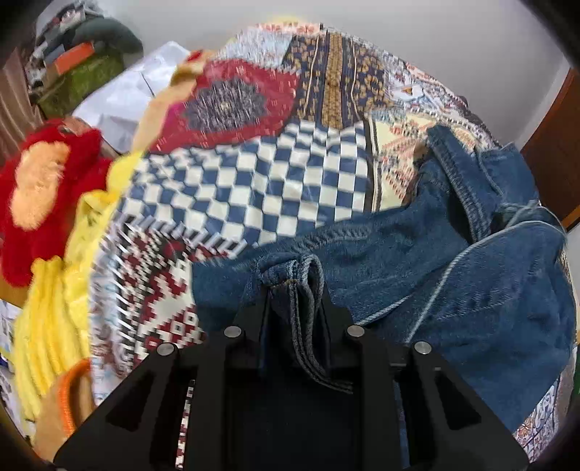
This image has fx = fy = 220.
Q1. I want to know how far the spot at pixel (130, 203) is from the camera.
A: 5.9 inches B: 3.8 inches
A1. A

Q2. I want to know how far the denim garment at (471, 290) is from the camera.
A: 8.1 inches B: 4.0 inches C: 2.0 inches D: 1.0 inches
A2. B

Q3. I want to know how far the spot at pixel (334, 354) is from the camera.
A: 5.3 inches B: 2.7 inches C: 10.4 inches
A3. B

Q4. I want to know how far the patchwork quilt at (290, 188) is from the camera.
A: 12.7 inches B: 7.0 inches C: 22.9 inches D: 41.4 inches
A4. B

Q5. I want to know how far the spot at pixel (156, 266) is from the camera.
A: 5.6 inches B: 53.1 inches C: 25.1 inches D: 11.9 inches
A5. A

